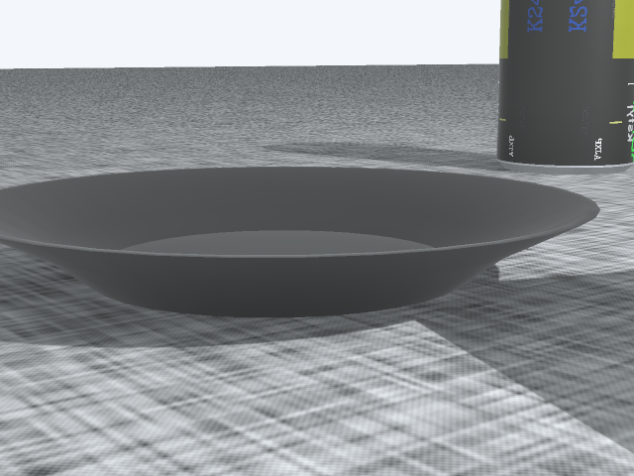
From where the camera is, is point <57, 123> the more distant one compared to the plate near <282, 227>?
Answer: Yes.
distance camera point <363, 193>
Answer: About 36.9 cm from the camera.
What depth does the camera see point <531, 105> at?
Answer: 55.2 cm or so.
At what distance from the camera does point <465, 250> appear?
Answer: 22.9 cm or so.
In this image, is point <35, 178> over 20 cm away from the camera?
Answer: Yes.
